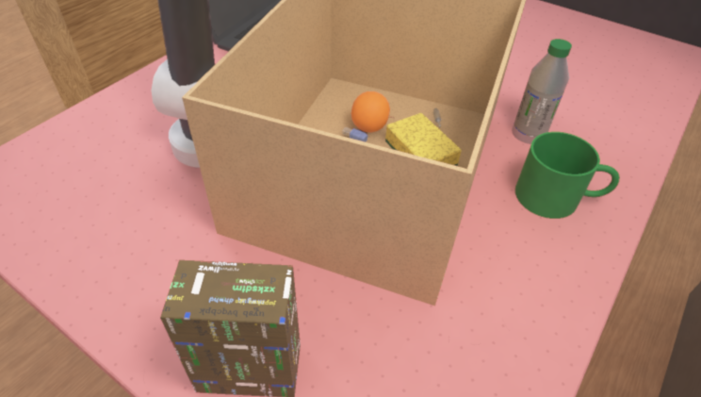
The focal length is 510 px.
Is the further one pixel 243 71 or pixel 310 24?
pixel 310 24

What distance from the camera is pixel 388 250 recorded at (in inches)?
22.60

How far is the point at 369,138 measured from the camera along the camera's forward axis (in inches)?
32.37

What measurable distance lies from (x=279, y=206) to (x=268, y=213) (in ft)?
0.081

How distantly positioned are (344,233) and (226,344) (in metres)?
0.188

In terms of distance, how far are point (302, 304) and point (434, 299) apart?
0.515 ft

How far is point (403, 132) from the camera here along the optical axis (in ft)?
2.562

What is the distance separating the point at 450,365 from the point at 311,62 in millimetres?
508

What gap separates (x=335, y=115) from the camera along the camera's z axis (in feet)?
2.823

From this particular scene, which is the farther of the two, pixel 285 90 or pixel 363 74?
pixel 363 74

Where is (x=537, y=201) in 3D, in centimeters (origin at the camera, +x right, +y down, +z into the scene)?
(25.6, 0.4, 70.6)

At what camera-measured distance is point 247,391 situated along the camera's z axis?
0.527 meters

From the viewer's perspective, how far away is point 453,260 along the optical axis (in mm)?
663

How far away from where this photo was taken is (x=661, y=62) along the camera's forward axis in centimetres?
100.5

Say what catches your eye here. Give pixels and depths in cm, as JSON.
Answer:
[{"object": "mug", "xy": [556, 187], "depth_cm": 67.6}, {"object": "sponge", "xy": [422, 140], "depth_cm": 77.0}, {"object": "bottle", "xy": [543, 92], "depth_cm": 75.8}, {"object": "box", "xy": [235, 327], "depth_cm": 43.1}]

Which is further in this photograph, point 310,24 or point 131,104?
point 131,104

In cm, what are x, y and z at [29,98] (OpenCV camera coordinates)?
(-124.3, -38.7, 196.3)

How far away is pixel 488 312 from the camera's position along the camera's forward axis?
612 millimetres
